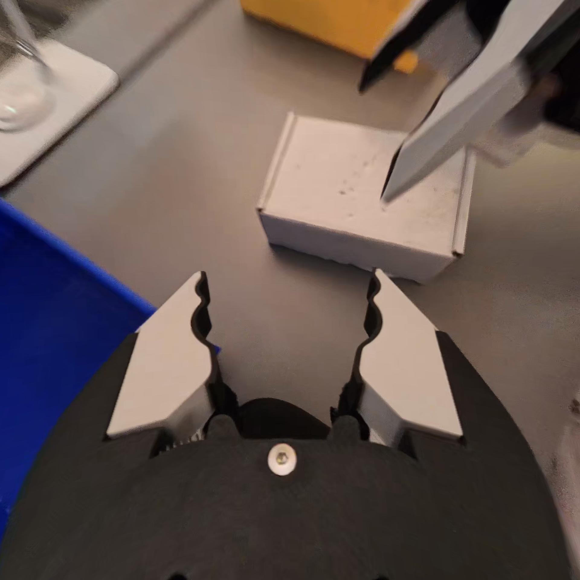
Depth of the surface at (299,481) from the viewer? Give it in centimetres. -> About 4.7 centimetres
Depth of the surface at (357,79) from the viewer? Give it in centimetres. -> About 30.2 centimetres
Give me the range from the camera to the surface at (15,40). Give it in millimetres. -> About 1588 millimetres
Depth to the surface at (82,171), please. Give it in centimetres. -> About 28.9 centimetres
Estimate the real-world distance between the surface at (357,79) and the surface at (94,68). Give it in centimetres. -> About 35.8 centimetres
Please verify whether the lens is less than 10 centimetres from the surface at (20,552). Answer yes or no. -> Yes
